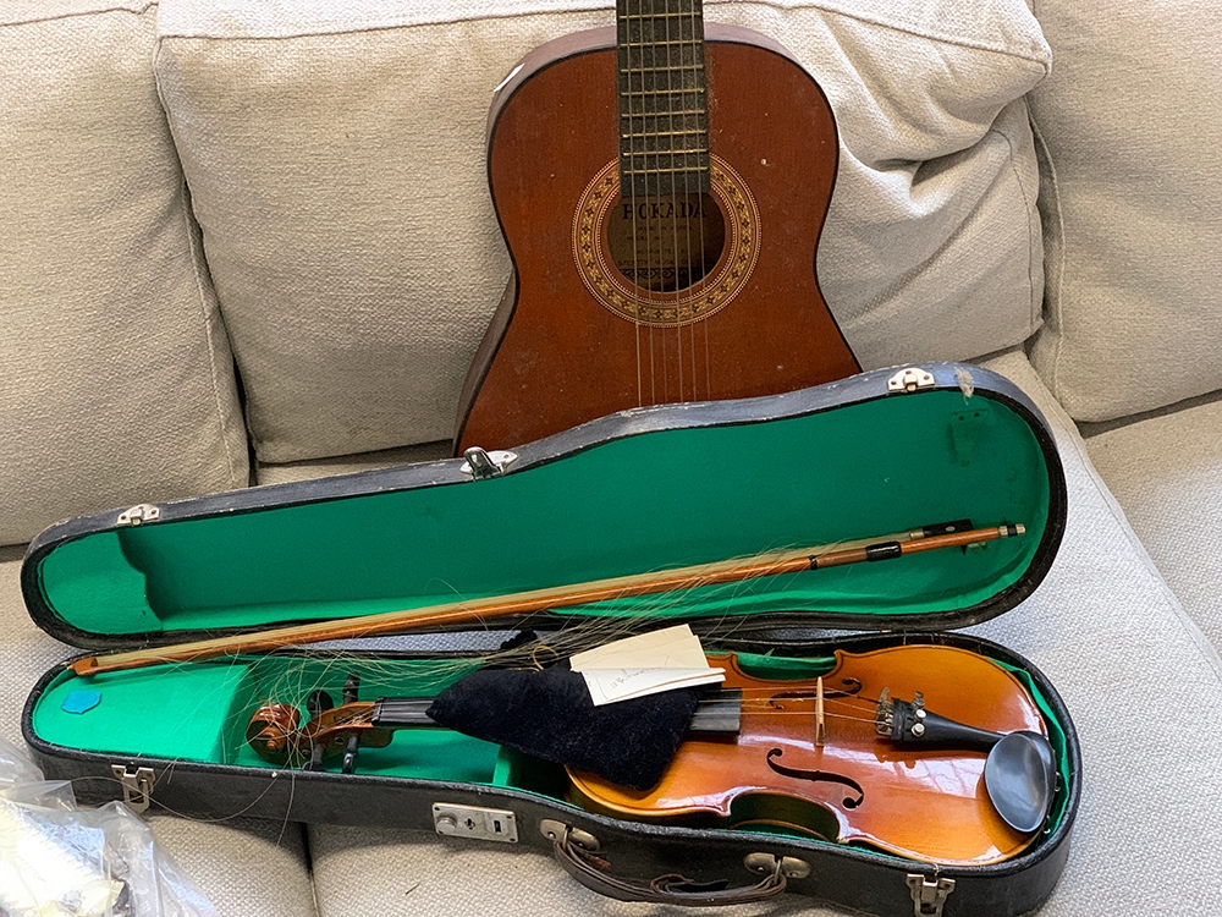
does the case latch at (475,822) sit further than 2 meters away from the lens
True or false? false
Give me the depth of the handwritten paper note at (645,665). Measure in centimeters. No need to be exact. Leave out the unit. 136
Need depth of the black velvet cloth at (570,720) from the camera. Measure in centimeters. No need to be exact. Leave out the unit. 131
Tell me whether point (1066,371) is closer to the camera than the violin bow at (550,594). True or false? false
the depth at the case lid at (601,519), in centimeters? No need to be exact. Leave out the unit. 138
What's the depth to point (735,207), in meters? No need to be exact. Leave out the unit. 1.38
